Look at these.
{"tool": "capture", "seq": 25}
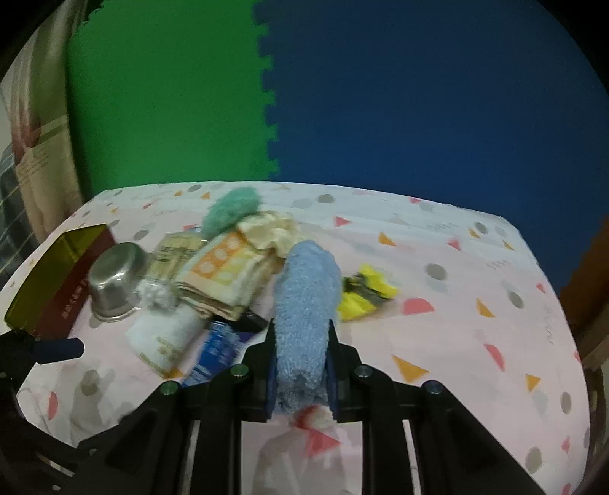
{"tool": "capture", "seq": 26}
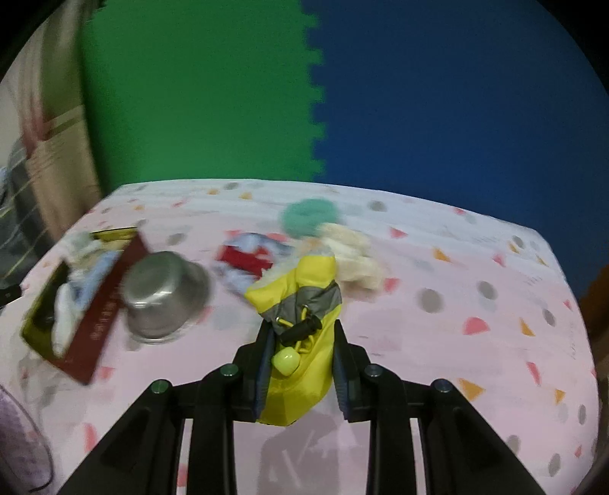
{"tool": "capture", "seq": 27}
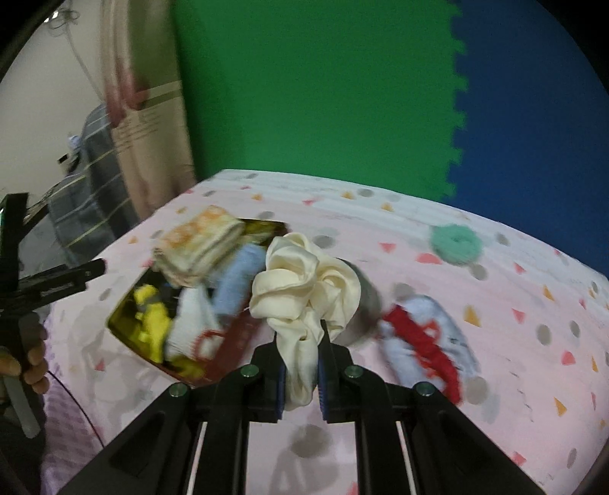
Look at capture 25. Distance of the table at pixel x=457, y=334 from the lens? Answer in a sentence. The depth at the table at pixel x=457, y=334 is 194 millimeters.
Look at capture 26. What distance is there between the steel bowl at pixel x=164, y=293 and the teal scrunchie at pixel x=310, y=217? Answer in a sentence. The distance of the steel bowl at pixel x=164, y=293 from the teal scrunchie at pixel x=310, y=217 is about 212 millimeters.
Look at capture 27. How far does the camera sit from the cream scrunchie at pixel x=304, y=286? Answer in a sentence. The cream scrunchie at pixel x=304, y=286 lies at roughly 101 millimeters from the camera.
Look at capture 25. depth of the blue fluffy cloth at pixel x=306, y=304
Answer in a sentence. The camera sees the blue fluffy cloth at pixel x=306, y=304 at a depth of 103 millimeters.
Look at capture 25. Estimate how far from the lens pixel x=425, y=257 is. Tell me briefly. Along the camera's viewing axis, pixel x=425, y=257 is 288 millimeters out.
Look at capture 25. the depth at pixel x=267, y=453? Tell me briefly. Looking through the camera, pixel x=267, y=453 is about 126 millimeters away.
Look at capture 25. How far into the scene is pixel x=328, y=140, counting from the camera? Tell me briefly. Along the camera's viewing axis, pixel x=328, y=140 is 397 millimeters out.
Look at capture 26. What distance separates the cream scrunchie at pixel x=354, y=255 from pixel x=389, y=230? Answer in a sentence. The vector from the cream scrunchie at pixel x=354, y=255 to pixel x=389, y=230 has a length of 141 millimeters.
